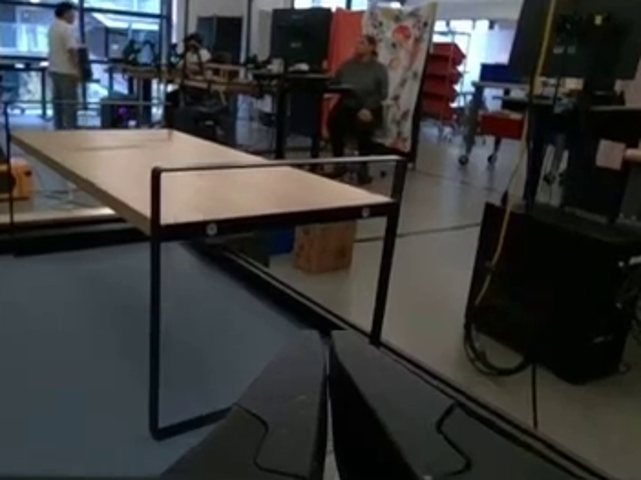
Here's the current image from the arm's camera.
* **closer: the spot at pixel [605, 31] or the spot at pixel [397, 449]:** the spot at pixel [397, 449]
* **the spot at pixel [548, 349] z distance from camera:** 2.33m
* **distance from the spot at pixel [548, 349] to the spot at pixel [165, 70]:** 3.13m
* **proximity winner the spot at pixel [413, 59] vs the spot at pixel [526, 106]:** the spot at pixel [526, 106]
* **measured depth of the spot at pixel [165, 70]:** 4.15m
